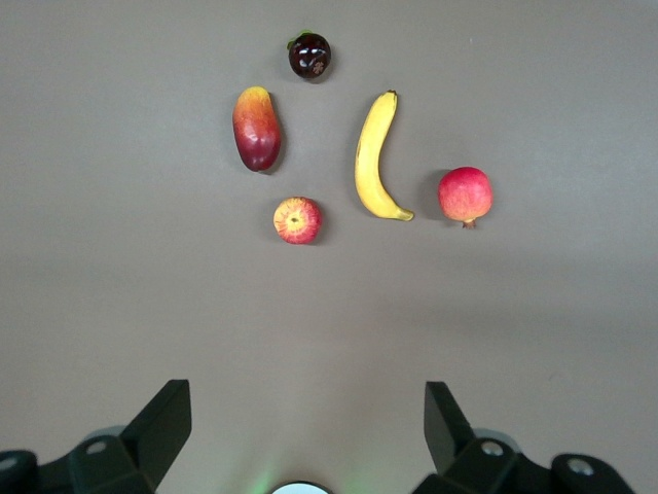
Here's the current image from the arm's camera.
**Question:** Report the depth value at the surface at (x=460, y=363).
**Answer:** Around 66.1 centimeters.

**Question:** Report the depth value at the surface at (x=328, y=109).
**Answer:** Around 61.3 centimeters.

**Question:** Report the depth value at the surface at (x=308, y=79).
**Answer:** Around 60.6 centimeters.

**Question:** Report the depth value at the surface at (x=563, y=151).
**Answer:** Around 59.3 centimeters.

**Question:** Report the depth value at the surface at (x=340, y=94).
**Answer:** Around 60.8 centimeters.

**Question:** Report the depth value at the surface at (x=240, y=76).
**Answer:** Around 61.5 centimeters.

